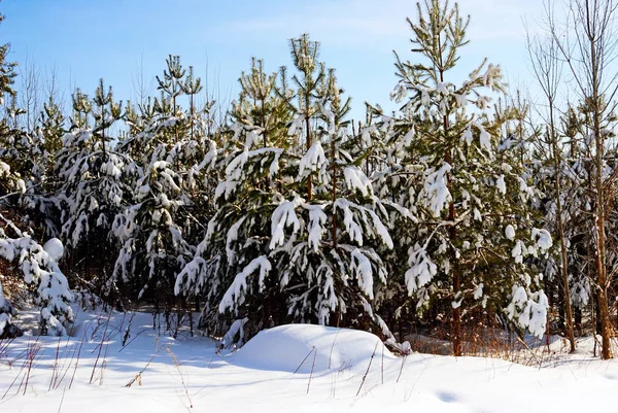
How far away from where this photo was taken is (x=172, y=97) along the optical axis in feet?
38.5

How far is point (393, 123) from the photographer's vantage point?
8148 millimetres

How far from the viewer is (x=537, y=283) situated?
862 centimetres

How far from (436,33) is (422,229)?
3410 millimetres

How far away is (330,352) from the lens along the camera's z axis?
520 cm

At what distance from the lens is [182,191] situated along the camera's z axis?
11656 mm

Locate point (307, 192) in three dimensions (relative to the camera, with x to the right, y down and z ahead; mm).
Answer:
(-25, -238, 8180)

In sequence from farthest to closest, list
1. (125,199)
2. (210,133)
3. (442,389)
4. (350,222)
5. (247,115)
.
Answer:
(210,133)
(125,199)
(247,115)
(350,222)
(442,389)

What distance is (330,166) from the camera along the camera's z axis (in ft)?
24.9

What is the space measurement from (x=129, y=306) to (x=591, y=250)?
505 inches

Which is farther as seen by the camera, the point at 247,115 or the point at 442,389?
the point at 247,115

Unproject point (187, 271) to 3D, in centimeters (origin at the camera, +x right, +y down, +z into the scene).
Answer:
(-221, 118, 905)

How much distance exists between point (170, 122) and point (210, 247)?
310cm

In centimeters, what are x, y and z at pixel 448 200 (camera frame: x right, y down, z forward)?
(213, -9, 758)

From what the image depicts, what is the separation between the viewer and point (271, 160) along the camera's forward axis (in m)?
7.48

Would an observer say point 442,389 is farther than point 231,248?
No

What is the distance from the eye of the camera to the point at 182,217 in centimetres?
1159

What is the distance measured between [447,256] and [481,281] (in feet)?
2.33

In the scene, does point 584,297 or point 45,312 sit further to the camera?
point 584,297

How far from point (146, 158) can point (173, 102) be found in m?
1.46

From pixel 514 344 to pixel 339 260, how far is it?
4.48 metres

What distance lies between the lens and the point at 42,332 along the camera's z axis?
23.8 feet

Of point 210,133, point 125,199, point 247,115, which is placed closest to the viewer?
point 247,115
